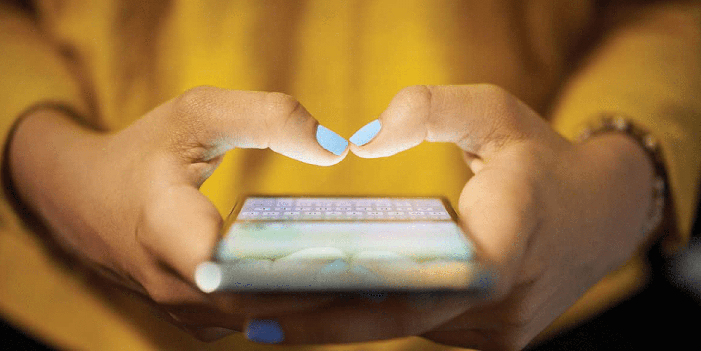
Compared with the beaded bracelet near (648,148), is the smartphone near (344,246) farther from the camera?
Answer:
no
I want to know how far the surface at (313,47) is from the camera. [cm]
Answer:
19.6 cm
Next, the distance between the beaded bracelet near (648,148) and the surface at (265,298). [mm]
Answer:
172 mm
